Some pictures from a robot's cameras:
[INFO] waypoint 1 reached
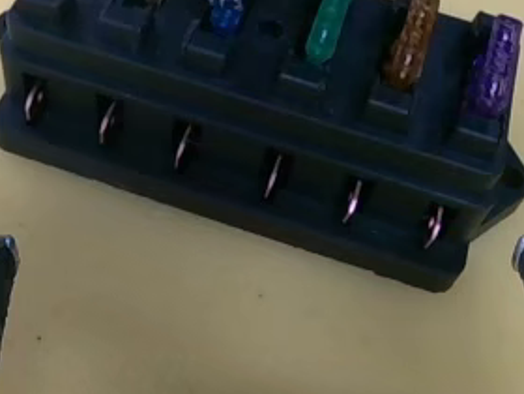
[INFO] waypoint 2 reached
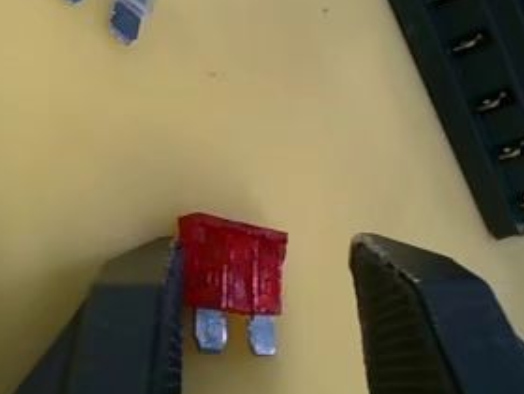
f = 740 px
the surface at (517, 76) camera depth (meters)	0.211
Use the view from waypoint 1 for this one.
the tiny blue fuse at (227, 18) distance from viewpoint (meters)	0.129
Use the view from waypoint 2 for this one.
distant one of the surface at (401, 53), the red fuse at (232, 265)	surface at (401, 53)
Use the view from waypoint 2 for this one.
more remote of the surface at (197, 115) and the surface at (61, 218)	surface at (197, 115)
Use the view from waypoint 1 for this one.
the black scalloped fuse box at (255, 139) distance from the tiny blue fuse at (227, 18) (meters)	0.022
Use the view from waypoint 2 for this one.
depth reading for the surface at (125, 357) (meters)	0.066
